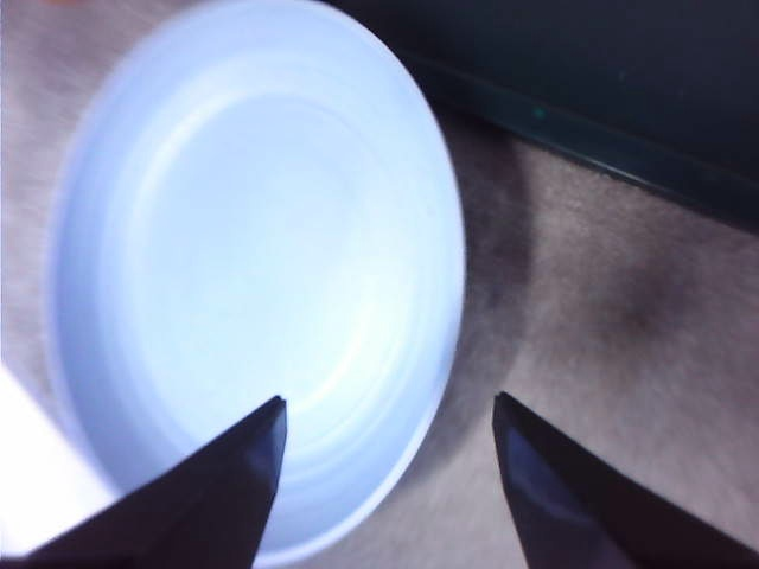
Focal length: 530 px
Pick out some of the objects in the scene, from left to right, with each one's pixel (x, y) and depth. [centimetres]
white plastic object: [48, 487], 28.0 cm
white oval plate: [261, 202], 21.6 cm

